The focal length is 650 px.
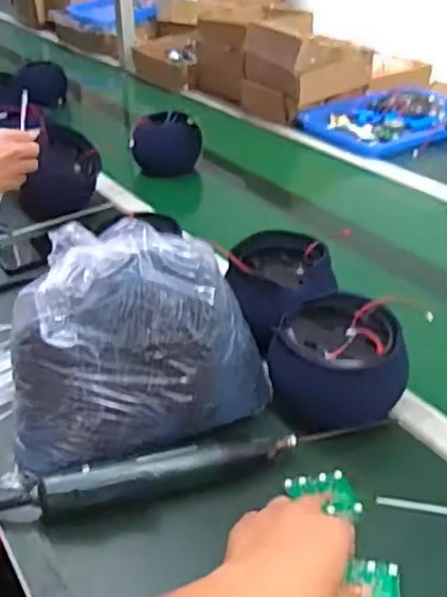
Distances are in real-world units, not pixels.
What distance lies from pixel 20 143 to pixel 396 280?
527mm

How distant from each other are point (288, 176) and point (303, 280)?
69.0 cm

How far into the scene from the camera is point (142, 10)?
2.23 metres

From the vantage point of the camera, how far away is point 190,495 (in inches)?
24.59

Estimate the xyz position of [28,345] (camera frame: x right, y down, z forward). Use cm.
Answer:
(-18.8, 4.5, 60.3)

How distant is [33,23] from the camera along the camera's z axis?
8.351 ft

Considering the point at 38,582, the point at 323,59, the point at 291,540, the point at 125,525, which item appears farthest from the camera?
the point at 323,59

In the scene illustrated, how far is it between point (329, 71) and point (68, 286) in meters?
1.08

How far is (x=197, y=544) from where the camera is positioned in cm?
61.6

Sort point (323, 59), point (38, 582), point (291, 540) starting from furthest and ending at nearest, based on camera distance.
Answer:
point (323, 59)
point (38, 582)
point (291, 540)

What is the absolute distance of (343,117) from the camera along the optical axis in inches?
58.00

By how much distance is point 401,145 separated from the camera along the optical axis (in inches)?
52.93

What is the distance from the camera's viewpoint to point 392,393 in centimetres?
66.9

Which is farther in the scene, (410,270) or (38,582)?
(410,270)

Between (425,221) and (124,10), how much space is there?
113.2cm

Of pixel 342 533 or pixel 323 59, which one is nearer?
pixel 342 533

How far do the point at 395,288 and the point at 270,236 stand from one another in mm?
173

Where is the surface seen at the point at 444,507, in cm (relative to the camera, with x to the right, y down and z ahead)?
(19.5, 18.8, 60.4)

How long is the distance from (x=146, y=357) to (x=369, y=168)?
88.5 cm

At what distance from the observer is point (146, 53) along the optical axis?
1.92m

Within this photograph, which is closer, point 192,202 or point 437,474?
point 437,474

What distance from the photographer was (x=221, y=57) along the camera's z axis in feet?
5.40

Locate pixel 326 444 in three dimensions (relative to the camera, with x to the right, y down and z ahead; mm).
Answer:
(103, 149, 670)
